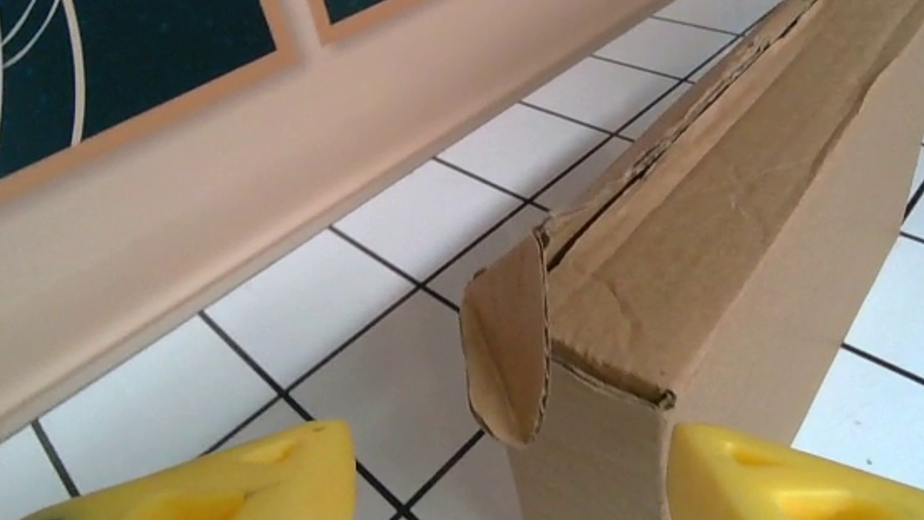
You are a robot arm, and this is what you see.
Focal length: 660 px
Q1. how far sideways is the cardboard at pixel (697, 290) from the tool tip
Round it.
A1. Probably 5 centimetres right.

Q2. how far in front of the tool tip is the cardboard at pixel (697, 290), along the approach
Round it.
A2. Roughly 7 centimetres.

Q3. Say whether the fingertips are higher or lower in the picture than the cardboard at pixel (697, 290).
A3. In the picture, the fingertips appear lower than the cardboard at pixel (697, 290).

